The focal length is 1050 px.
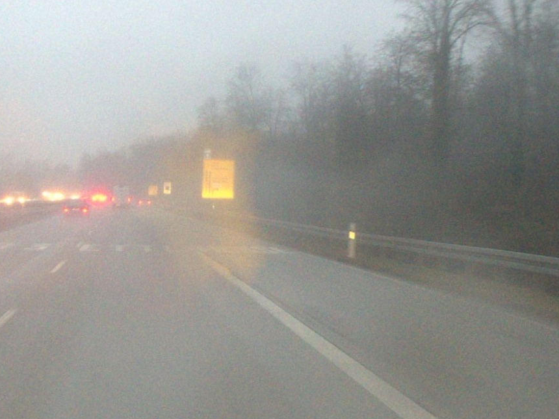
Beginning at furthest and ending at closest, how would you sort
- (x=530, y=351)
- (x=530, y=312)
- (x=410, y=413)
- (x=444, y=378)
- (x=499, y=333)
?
(x=530, y=312) > (x=499, y=333) > (x=530, y=351) > (x=444, y=378) > (x=410, y=413)

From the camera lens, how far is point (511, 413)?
25.8 ft

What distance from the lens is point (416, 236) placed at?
40228mm

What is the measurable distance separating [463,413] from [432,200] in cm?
3379

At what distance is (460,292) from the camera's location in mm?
19114

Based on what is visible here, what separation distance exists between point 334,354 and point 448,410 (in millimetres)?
2803

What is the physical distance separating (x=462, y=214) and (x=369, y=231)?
8.00 metres

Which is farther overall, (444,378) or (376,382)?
(444,378)

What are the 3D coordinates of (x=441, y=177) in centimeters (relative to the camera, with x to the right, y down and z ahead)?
(948, -179, 6352)

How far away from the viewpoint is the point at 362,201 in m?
30.4

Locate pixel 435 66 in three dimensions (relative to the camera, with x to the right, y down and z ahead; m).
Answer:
(9.16, -8.10, 63.71)

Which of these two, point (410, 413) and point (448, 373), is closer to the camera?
point (410, 413)

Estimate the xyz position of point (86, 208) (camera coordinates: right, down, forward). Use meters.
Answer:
(-12.61, -0.04, 67.85)

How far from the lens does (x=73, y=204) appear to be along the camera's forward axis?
222 ft

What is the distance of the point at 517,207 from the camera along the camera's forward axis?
34.9 meters

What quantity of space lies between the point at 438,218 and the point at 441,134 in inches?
936

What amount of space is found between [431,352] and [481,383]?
1.98 meters

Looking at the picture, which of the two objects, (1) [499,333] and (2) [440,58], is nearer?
(1) [499,333]

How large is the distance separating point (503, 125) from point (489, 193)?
33.1 feet

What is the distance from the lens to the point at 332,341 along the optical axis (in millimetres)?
11600

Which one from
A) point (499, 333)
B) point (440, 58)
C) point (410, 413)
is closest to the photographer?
point (410, 413)

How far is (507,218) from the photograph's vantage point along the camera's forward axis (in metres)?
34.0

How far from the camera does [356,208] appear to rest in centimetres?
3033
